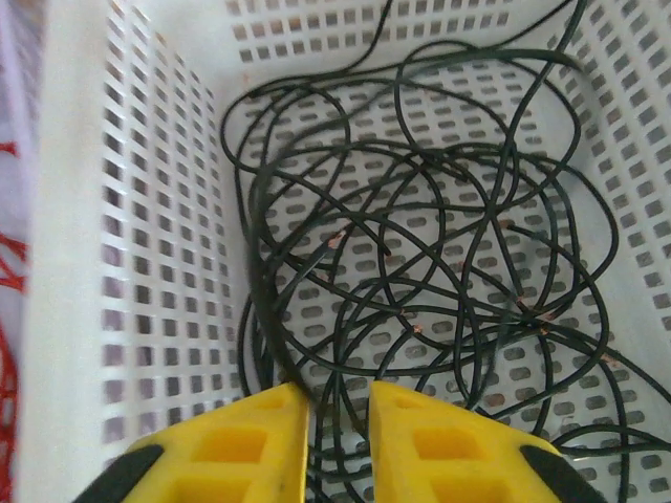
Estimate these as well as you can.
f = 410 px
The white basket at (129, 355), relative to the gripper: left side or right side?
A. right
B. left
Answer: B.
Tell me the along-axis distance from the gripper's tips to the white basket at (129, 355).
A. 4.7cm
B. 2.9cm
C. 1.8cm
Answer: B.
